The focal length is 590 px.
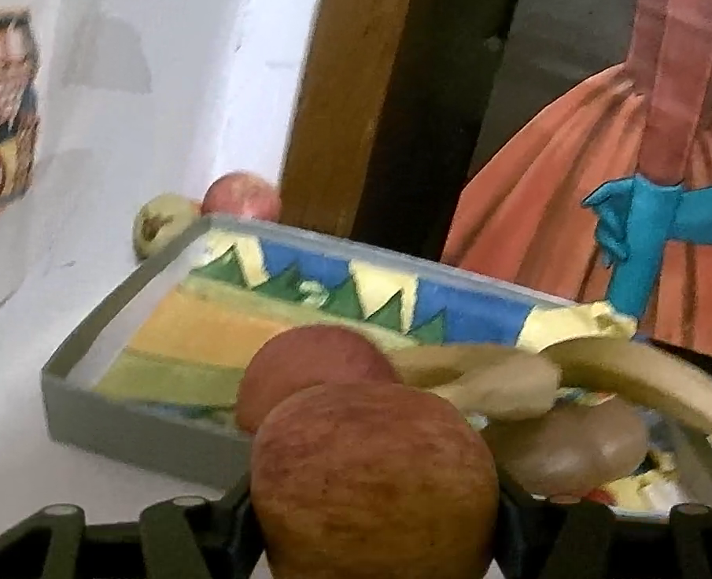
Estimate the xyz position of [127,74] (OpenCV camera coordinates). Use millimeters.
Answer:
(-150, -143, 345)

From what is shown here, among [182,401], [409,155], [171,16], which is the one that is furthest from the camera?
[409,155]

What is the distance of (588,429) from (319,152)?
14.40 inches

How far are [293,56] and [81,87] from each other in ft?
0.825

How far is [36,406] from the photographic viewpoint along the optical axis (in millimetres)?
258

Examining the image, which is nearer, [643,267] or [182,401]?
[182,401]

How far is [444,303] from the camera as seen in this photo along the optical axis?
458 mm

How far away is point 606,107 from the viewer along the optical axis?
0.672m

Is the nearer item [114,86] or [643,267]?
[114,86]

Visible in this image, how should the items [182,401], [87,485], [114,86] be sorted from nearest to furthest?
[87,485], [182,401], [114,86]

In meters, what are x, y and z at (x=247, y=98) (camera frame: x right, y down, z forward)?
(-0.103, -0.181, 0.525)

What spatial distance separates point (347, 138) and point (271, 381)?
0.342 metres

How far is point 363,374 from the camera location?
23.4 cm

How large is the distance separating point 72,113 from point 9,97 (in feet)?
0.193

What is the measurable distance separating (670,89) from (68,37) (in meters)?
0.687

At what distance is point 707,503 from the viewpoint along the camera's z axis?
267mm

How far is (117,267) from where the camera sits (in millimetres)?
409

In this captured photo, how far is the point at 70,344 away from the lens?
10.11 inches

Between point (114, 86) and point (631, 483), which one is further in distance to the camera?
point (114, 86)

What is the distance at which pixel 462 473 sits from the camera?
0.109 metres

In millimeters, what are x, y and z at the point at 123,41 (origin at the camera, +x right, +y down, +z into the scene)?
(-147, -159, 326)

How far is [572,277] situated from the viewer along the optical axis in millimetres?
766

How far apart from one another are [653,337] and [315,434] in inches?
31.57
